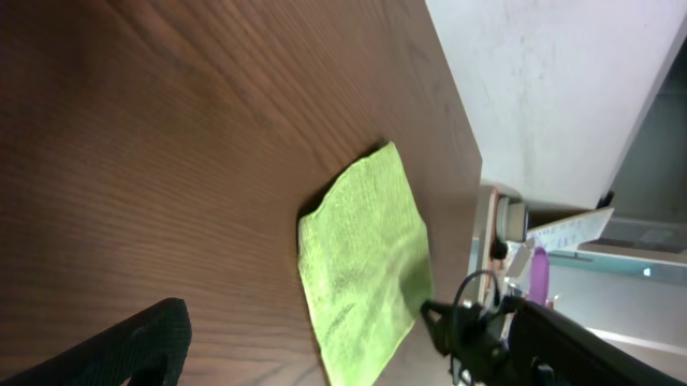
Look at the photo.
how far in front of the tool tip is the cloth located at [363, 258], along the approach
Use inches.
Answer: 10.7 inches
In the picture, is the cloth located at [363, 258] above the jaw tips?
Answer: yes
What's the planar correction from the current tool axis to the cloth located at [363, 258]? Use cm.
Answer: right by 2.0 centimeters, down by 18.2 centimeters
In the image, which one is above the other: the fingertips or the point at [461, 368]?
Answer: the fingertips
